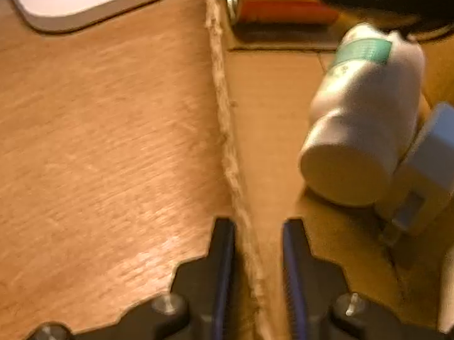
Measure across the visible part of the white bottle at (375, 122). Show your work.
Actual size: about 3.9 cm
Edges: (316, 94), (411, 140)
Size in the image = sqrt((411 - 316)^2 + (140 - 94)^2) = 106 px
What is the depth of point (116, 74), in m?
0.18
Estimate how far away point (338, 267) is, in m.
0.10
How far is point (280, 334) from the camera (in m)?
0.12
